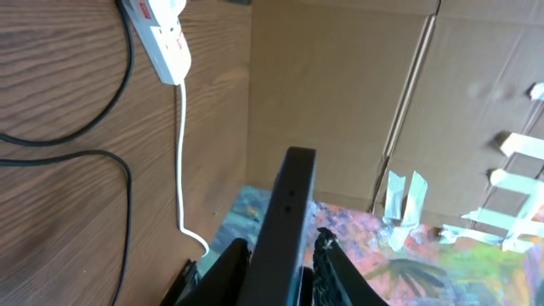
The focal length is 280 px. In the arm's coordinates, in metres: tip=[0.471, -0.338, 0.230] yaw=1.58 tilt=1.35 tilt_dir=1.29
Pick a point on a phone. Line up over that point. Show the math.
Phone: at (290, 212)
Where the gripper would land: left of the image
Error right in the image: about 0.005 m
Error up in the image: about 0.018 m
Image right, in the arm's axes = (cos(yaw), sin(yaw)) = (cos(1.58), sin(1.58)) = (-0.009, 1.000)
Image up, in the arm's axes = (-sin(yaw), cos(yaw)) = (-1.000, -0.009)
Move = error right * image right + error up * image up = 0.005 * (-0.009, 1.000) + 0.018 * (-1.000, -0.009) = (-0.018, 0.005) m
Goal = tip + move = (0.471, -0.338) + (-0.018, 0.005) = (0.453, -0.333) m
Length of the move = sqrt((-0.018)^2 + 0.005^2) = 0.019 m
Lined up to begin with (within 0.02 m)? 0.019 < 0.02, so yes
